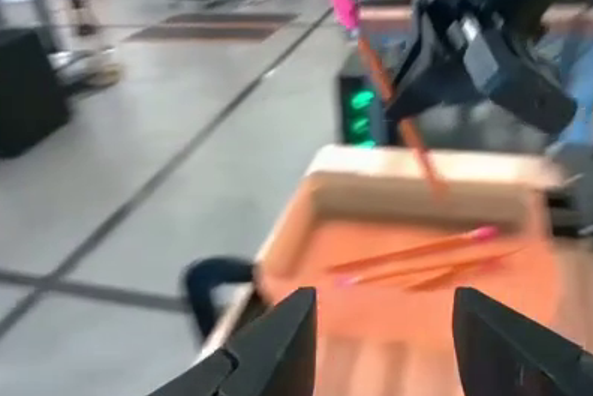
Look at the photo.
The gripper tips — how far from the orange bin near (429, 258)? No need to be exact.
43 cm
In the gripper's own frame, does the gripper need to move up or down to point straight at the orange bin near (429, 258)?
down
